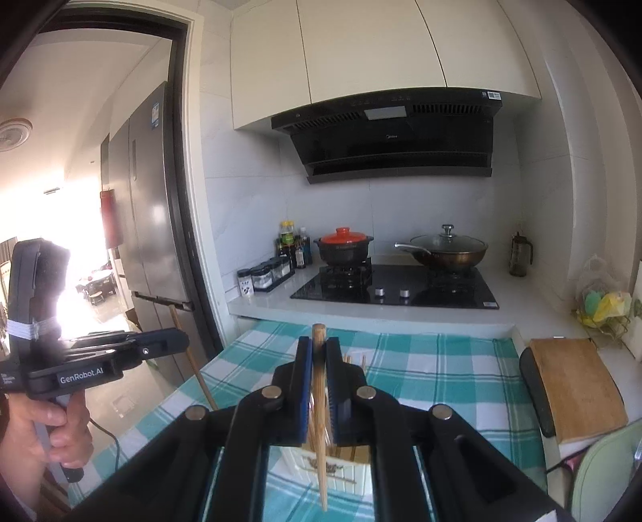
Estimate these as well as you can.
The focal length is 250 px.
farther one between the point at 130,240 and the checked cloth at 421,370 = point at 130,240
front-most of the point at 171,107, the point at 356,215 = point at 171,107
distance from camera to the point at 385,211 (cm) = 115.4
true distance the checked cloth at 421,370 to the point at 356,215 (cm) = 87.1
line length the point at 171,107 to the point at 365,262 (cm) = 105.1
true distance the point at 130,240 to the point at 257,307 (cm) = 96.1
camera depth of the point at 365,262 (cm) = 104.0
